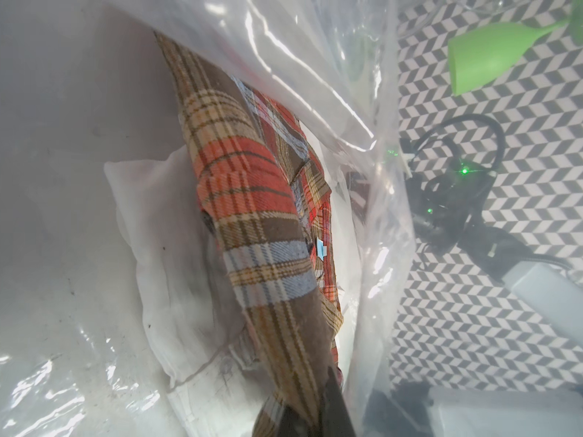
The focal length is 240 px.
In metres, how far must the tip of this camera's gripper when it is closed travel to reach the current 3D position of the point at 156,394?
0.13

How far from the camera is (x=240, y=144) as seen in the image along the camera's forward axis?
0.255 feet

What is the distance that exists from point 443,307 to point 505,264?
367 mm

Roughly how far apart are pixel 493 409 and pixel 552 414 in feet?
0.20

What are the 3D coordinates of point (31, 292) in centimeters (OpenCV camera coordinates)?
(-12.4, 3.3, 11.5)

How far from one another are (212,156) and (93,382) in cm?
14.8

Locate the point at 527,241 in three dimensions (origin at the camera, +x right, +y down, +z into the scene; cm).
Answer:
(52.8, 4.8, 55.0)

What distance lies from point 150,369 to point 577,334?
479 millimetres

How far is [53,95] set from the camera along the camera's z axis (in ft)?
0.41

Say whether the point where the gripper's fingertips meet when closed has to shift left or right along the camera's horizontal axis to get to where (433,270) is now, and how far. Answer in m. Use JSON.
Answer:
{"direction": "right", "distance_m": 0.364}

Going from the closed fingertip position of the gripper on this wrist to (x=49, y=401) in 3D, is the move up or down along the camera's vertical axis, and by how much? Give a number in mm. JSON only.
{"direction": "down", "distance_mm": 33}

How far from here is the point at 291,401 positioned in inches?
2.62

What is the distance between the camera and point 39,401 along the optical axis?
116mm

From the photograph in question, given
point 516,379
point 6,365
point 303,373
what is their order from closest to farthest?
point 303,373 < point 6,365 < point 516,379

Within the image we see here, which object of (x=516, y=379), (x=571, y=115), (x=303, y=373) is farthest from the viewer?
(x=516, y=379)

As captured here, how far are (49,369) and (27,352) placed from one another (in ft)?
0.04

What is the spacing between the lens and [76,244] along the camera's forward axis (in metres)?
0.13

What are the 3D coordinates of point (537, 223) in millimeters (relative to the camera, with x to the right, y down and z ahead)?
(532, 9, 533)

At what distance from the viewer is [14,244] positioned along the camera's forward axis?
0.363 ft

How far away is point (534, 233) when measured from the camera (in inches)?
21.29

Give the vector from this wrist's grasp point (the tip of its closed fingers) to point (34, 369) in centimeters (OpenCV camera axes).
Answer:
(-12.3, 1.5, 2.1)

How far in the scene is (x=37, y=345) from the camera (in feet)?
0.38

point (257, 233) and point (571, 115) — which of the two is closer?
point (257, 233)

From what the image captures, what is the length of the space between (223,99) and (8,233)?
0.12 meters

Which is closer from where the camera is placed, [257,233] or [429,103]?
[257,233]

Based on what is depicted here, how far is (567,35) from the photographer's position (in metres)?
0.45

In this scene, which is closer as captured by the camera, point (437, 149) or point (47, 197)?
point (47, 197)
